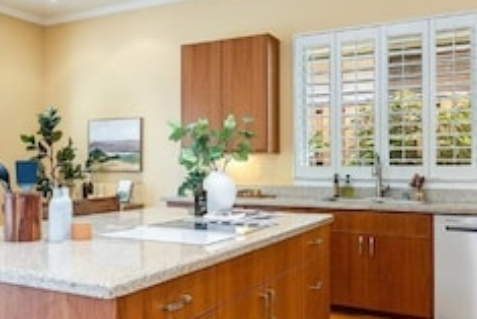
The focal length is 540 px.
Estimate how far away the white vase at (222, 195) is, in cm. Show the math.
Edges: (218, 169), (218, 214)
Actual span ≈ 22.4 cm
Span in pixels = 214 - 169 = 45 px
Depth = focal length × actual span / span in pixels = 540 × 22.4 / 45 = 268.8 cm
